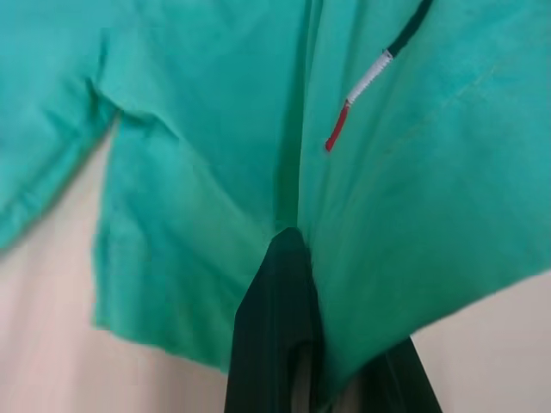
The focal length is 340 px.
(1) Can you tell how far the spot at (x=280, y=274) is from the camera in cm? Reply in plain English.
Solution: It's roughly 6.8cm from the lens.
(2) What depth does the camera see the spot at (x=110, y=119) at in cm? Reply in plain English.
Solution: Roughly 18.4cm.
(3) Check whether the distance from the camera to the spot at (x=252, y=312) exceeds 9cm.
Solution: no
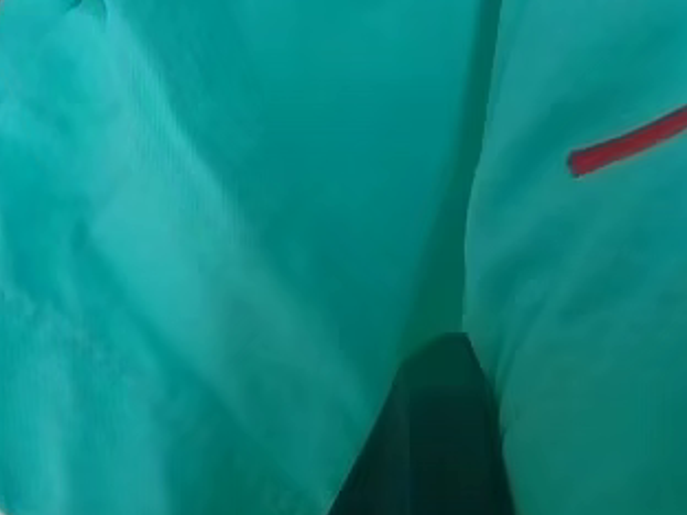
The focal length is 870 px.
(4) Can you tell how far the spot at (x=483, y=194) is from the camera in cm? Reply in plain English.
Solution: It's roughly 9.4cm from the lens.
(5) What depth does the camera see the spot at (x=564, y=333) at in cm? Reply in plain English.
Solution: Roughly 7.5cm.
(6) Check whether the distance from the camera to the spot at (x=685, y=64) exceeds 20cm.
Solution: no
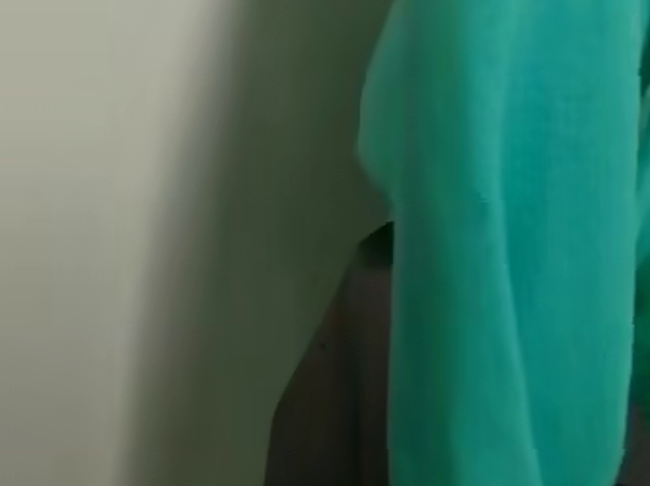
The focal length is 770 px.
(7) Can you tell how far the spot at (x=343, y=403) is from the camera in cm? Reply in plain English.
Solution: It's roughly 6.7cm from the lens.
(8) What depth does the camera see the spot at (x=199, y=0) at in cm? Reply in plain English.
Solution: Roughly 10.2cm.
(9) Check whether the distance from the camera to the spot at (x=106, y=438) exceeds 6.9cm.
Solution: yes
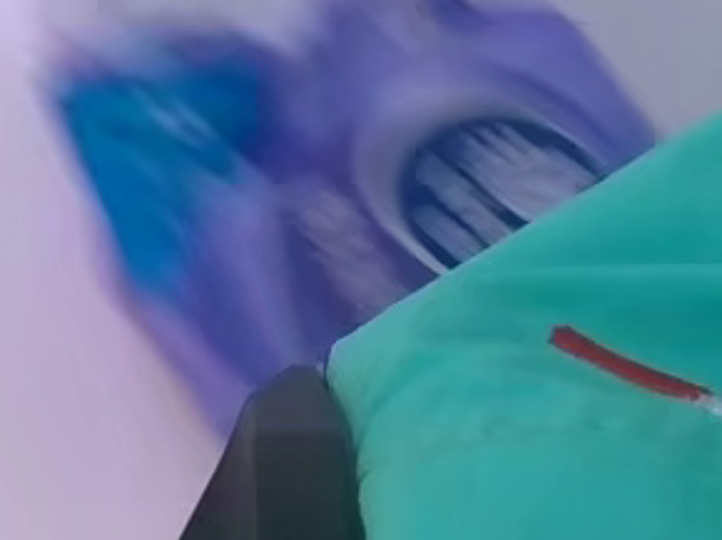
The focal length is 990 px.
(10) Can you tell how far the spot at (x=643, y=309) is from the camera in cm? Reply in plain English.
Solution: It's roughly 10.3cm from the lens.
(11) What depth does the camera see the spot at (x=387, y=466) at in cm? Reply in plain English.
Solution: Roughly 7.3cm.
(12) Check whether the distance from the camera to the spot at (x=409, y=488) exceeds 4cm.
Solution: yes
